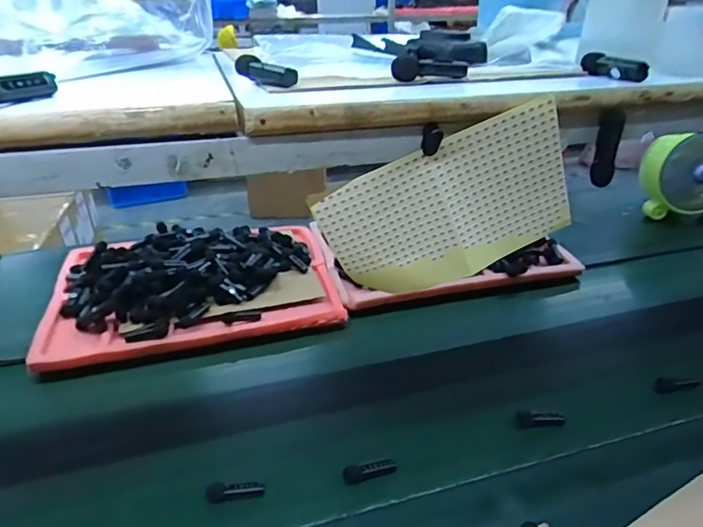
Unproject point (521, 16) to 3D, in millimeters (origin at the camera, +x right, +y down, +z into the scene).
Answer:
(171, -249, 504)

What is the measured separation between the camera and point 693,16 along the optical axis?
451 mm

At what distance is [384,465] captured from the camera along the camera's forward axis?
2.003 ft

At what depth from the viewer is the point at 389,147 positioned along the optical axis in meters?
0.372

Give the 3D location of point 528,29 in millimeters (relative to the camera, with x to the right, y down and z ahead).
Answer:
(177, -234, 500)

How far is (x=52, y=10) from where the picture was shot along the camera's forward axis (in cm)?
55.2

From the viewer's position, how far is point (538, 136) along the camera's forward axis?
0.382 meters

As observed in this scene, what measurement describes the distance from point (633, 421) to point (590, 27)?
0.602 meters

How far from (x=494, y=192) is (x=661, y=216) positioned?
3.260 ft

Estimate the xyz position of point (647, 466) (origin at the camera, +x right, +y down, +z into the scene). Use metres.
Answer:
(0.368, 0.253, 0.623)

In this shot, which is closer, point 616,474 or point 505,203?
point 505,203

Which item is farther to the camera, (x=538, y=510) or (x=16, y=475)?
(x=16, y=475)

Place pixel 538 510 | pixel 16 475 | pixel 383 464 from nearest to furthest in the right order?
pixel 538 510
pixel 383 464
pixel 16 475

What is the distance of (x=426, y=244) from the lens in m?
0.420

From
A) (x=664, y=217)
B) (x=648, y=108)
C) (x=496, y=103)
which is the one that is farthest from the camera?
(x=664, y=217)

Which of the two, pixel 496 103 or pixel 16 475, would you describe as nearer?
pixel 496 103

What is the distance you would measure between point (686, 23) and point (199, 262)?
764 mm

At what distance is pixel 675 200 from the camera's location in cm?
127.1

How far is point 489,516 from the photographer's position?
548 millimetres

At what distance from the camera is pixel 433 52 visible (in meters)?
0.487

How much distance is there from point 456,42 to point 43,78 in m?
0.350

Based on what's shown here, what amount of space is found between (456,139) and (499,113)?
0.036 metres

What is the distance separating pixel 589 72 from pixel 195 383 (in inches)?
29.15
